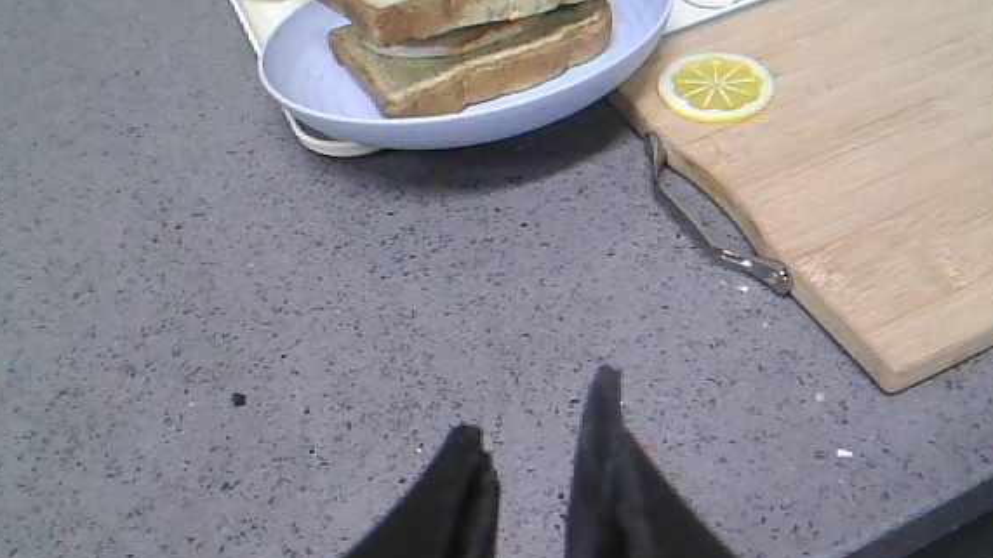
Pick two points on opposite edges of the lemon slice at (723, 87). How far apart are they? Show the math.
True size ≈ 5.8 cm
Opposite edges: (658, 87), (773, 87)
Apparent size = 773 − 658 = 115 px
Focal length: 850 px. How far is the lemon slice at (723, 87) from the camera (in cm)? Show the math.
Distance = focal length × true size / apparent size = 850 × 5.8 / 115 = 42.9 cm
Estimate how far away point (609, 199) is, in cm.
41.7
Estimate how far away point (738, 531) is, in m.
0.297
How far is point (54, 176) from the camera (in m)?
0.470
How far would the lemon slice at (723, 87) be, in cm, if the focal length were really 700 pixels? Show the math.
Distance = focal length × true size / apparent size = 700 × 5.8 / 115 = 35.3 cm
